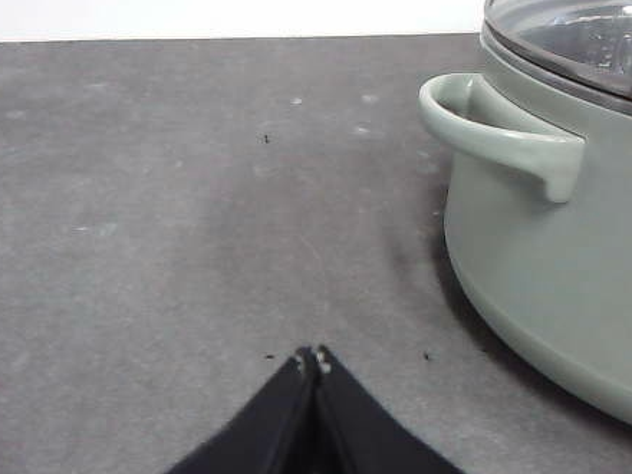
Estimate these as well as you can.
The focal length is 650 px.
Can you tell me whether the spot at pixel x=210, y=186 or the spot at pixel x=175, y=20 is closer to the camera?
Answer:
The spot at pixel x=210, y=186.
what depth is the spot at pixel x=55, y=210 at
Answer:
Around 41.6 centimetres.
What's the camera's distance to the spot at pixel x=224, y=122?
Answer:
Around 54.0 centimetres.
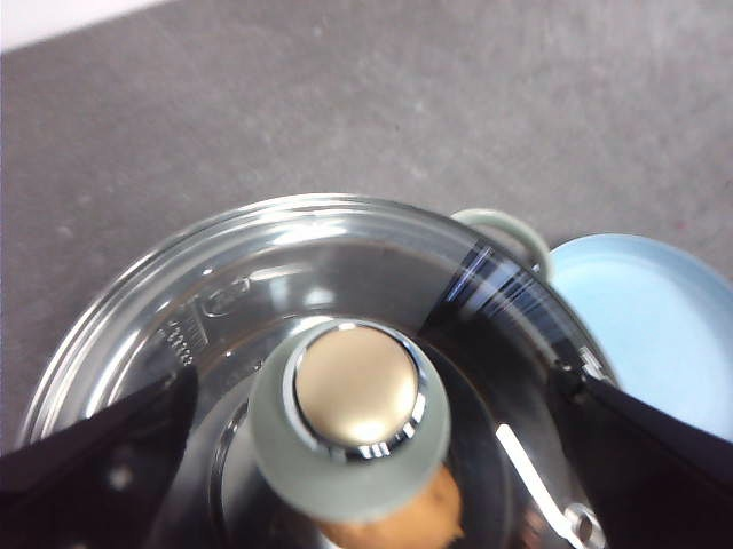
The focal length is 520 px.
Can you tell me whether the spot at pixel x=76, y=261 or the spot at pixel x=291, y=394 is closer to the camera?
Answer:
The spot at pixel x=291, y=394.
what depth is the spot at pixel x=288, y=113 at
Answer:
Around 49.8 centimetres.
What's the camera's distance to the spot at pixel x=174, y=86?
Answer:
Around 50.1 centimetres.
